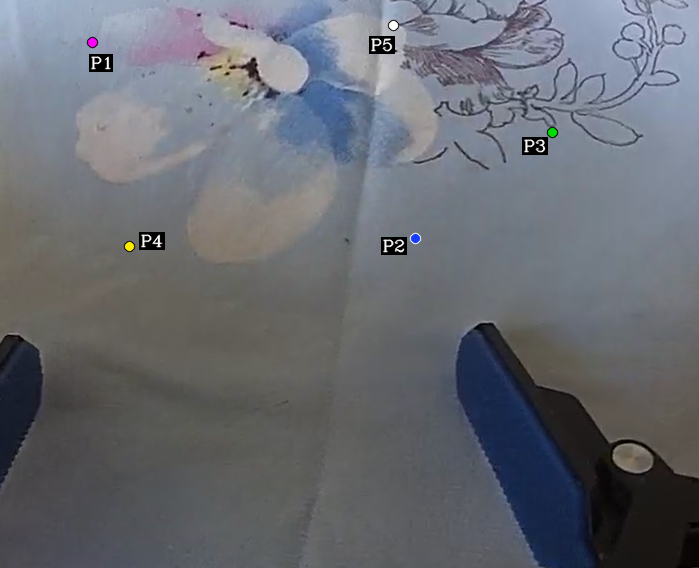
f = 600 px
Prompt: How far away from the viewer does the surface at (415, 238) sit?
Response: 143 millimetres.

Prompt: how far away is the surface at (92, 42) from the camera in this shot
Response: 163 millimetres.

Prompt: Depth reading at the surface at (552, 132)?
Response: 160 millimetres.

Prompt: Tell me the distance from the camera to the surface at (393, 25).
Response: 174 millimetres.

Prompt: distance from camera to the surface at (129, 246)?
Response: 135 millimetres.

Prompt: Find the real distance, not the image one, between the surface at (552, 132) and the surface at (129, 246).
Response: 118 millimetres.

